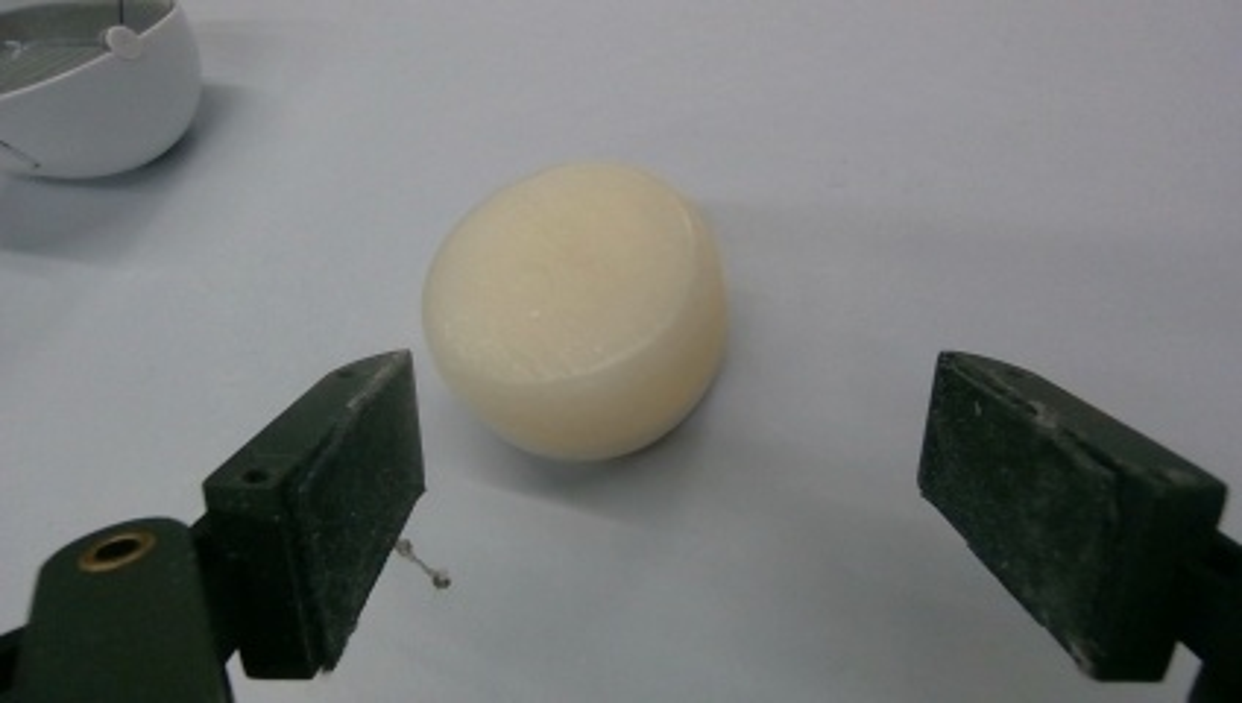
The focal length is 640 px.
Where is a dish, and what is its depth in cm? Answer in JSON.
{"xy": [92, 77], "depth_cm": 20.2}
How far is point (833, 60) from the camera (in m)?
0.19
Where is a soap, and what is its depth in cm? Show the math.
Location: (578, 309)
Endpoints: (445, 382), (715, 247)
Size in pixels = √((715 - 445)² + (382 - 247)²) = 302 px
Physical size ≈ 6.2 cm
Depth = focal length · physical size / size in pixels = 640 · 6.2 / 302 = 13.1 cm
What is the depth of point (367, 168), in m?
0.22
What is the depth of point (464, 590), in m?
0.14
